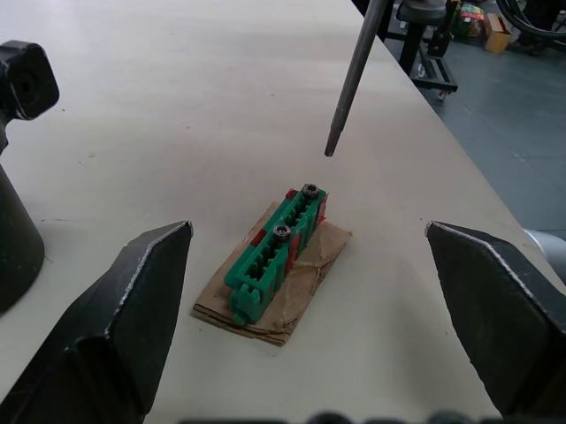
the surface at (153, 80) ↔ the green screw holder at (276, 254) distance - 0.154 meters
the surface at (241, 181) depth beyond the green screw holder at (276, 254) - 0.041 meters
the surface at (193, 34) or the surface at (14, 79) farther away - the surface at (193, 34)
camera range to the surface at (153, 80) - 0.201 meters
camera range to the surface at (36, 47) - 0.068 meters
